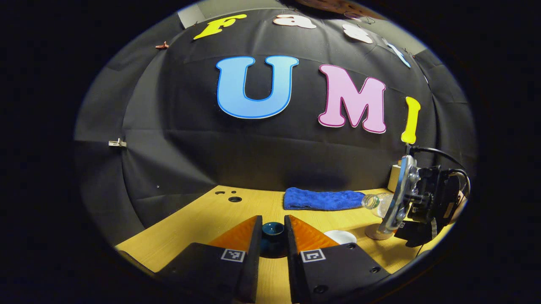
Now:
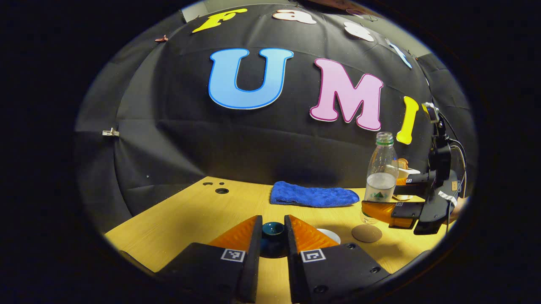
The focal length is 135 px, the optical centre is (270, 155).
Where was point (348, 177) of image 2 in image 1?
[357, 180]
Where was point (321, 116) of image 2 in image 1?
[329, 122]
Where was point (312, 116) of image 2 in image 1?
[321, 123]
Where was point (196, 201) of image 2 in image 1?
[209, 210]
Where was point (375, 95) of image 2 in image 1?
[378, 98]
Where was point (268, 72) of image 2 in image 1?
[275, 81]
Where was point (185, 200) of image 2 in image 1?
[199, 210]
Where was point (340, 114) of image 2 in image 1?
[347, 119]
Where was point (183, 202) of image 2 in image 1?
[197, 211]
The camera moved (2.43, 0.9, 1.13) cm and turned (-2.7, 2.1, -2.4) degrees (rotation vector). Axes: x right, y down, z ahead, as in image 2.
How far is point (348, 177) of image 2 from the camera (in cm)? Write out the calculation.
In image 1: (357, 180)
Lens distortion: too large to triangulate
Depth ≈ 55.4 cm
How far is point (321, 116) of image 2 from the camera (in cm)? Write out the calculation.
In image 1: (329, 122)
Lens distortion: too large to triangulate
Depth ≈ 46.2 cm
